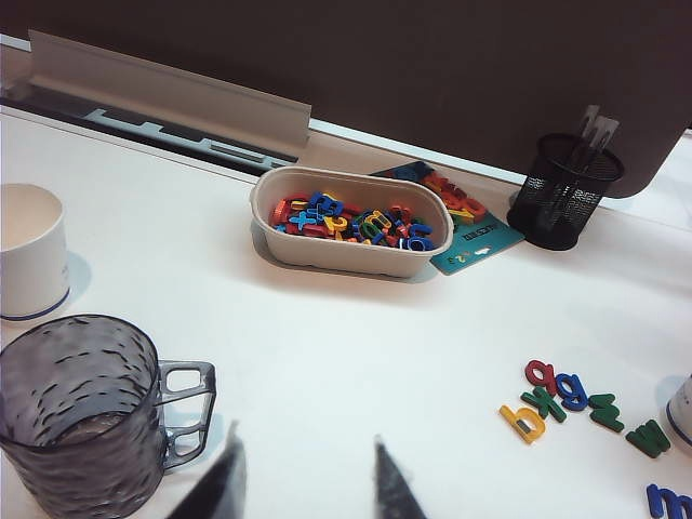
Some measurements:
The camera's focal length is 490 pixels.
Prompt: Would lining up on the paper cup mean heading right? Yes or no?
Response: No

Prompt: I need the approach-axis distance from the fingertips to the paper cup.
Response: Roughly 205 mm

